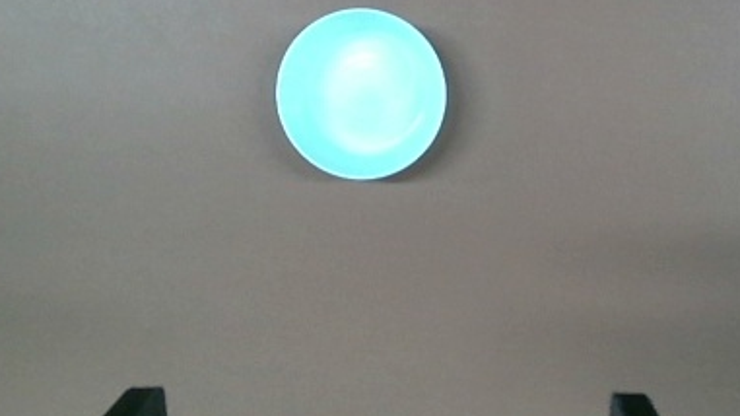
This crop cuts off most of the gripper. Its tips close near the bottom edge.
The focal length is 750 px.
* **range to the blue bowl at [360, 78] from gripper tips:** 43 centimetres
